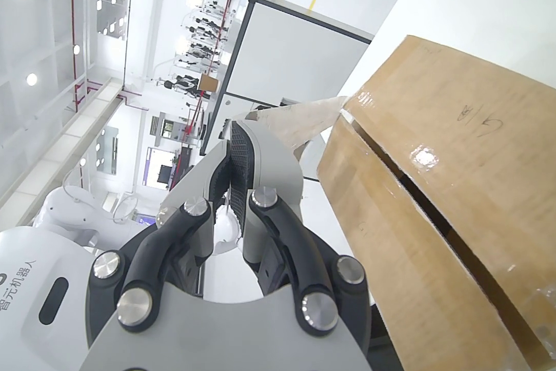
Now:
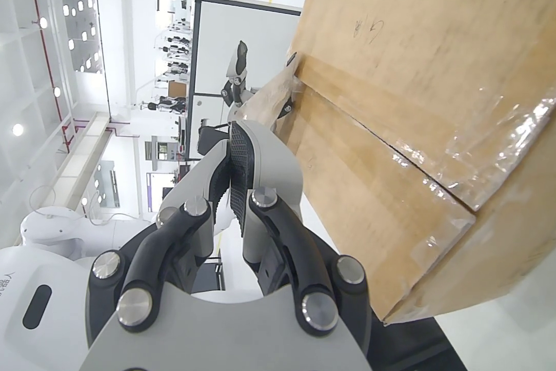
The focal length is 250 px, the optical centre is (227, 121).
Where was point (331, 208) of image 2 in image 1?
[388, 288]
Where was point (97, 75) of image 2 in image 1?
[119, 41]
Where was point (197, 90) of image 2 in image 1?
[228, 89]
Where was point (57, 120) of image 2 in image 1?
[71, 78]
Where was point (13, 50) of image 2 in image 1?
out of view
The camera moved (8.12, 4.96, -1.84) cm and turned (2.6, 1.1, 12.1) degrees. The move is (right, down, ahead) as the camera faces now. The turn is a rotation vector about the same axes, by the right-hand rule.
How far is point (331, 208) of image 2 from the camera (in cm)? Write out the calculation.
Match in image 1: (388, 288)
Lens distortion: too large to triangulate
Estimated depth: about 25.4 cm
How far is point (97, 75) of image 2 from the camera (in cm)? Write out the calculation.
Match in image 1: (119, 41)
Lens distortion: small
Without the rotation = (119, 41) rotated by (-2.6, -1.1, -12.1) degrees = (101, 77)
Disparity in x = 101 - 97 = 4 px, too small to triangulate
Estimated depth: about 612.9 cm
